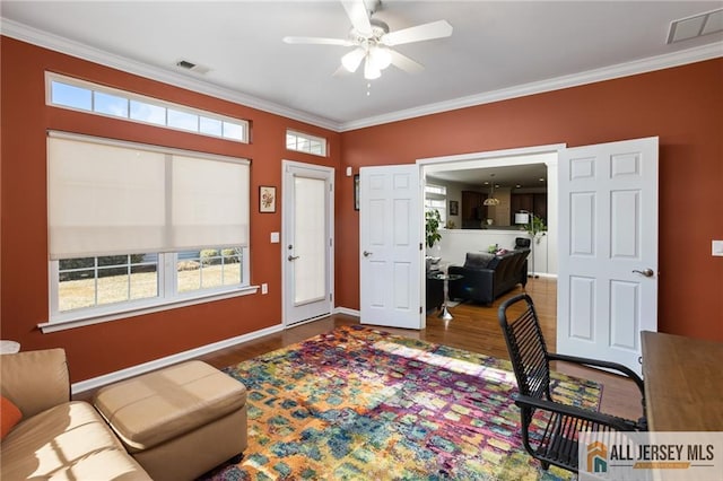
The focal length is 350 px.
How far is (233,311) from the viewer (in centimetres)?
402

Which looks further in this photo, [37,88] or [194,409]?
[37,88]

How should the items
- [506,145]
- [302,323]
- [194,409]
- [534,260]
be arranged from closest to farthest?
[194,409], [506,145], [302,323], [534,260]

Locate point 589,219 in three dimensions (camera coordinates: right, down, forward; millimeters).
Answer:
(2156, -198, 3348)

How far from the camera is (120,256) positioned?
3197 millimetres

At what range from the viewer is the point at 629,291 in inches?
123

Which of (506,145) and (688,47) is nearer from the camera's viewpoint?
(688,47)

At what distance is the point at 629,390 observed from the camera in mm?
2908

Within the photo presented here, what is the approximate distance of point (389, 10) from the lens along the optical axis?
2404mm

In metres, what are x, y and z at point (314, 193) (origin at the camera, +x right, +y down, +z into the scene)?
(-0.67, -0.67, 5.04)

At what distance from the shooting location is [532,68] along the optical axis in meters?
3.32

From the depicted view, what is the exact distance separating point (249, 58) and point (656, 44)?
3.40 metres

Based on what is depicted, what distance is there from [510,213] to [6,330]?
13.1 m

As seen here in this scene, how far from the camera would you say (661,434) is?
1008 millimetres

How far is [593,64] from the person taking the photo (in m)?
3.26

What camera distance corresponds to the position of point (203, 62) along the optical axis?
3.19 metres

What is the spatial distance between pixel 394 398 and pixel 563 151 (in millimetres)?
2833

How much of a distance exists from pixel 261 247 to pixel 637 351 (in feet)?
12.9

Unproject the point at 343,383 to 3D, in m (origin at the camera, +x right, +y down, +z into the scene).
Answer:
(-0.15, 1.22, 3.03)

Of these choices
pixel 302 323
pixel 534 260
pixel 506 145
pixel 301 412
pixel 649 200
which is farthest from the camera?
pixel 534 260

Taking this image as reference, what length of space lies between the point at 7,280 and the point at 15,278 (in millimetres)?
43

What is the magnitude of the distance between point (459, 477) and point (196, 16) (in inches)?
132

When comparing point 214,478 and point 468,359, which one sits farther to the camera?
point 468,359
